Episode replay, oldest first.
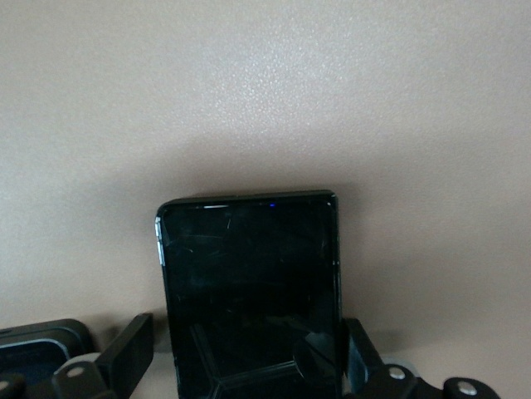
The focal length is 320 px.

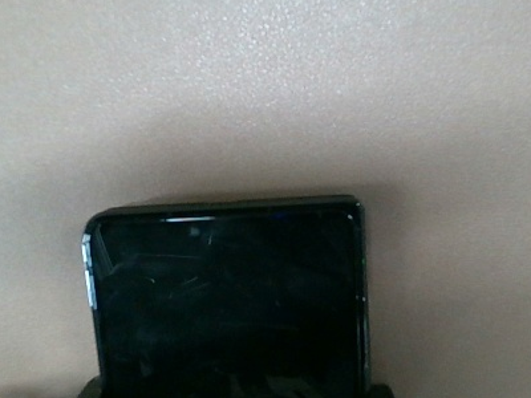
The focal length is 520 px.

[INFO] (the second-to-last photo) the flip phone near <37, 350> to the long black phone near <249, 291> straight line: 9.3 cm.
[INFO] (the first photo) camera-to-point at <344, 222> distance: 13.4 cm.
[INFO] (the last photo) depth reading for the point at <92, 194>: 13.9 cm.
